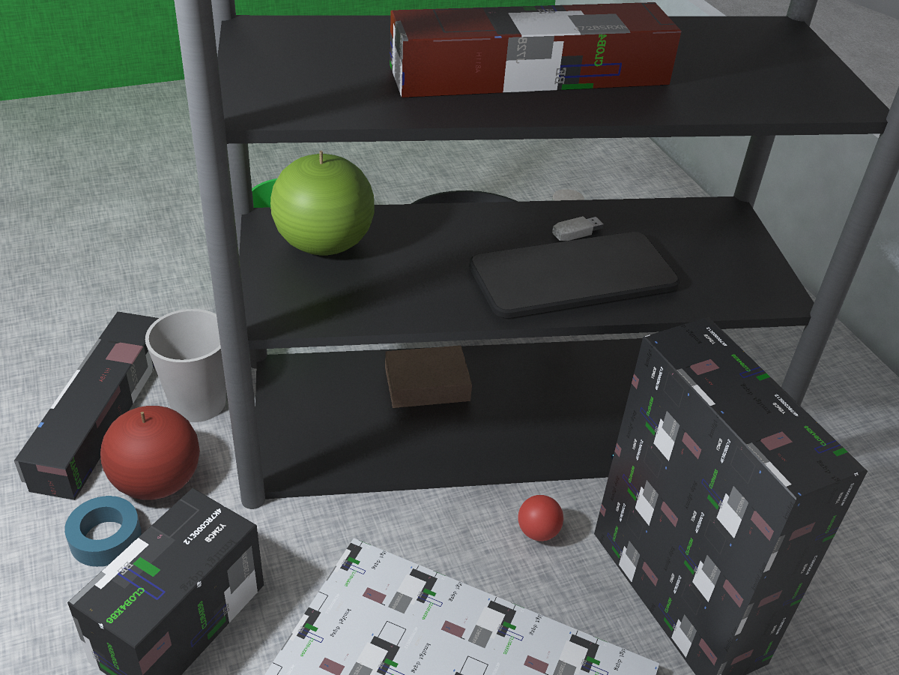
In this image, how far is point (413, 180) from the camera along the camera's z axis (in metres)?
1.184

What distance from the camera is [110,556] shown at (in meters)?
0.737

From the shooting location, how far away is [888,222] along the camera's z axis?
0.945 meters

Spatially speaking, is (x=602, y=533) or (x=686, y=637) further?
(x=602, y=533)

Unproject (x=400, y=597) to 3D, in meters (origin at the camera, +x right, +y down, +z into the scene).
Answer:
(-0.037, 0.195, 0.722)

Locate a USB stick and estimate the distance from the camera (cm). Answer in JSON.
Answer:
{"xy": [576, 228], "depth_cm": 79.7}

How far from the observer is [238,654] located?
692 millimetres

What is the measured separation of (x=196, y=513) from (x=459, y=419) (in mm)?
266

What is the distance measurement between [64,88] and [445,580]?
3.022 feet

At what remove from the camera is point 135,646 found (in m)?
0.611

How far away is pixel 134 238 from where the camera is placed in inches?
41.78

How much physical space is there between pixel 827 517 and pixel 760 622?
0.106 m

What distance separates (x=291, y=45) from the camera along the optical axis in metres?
0.668

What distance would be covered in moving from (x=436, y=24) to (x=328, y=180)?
156mm

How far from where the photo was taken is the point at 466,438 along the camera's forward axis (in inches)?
33.55

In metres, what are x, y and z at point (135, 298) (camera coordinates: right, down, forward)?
(-0.321, -0.040, 0.985)

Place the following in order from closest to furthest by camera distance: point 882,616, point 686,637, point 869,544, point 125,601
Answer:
1. point 125,601
2. point 686,637
3. point 882,616
4. point 869,544

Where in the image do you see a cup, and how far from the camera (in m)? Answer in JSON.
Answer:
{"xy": [189, 377], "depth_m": 0.814}

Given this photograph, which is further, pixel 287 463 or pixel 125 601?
pixel 287 463
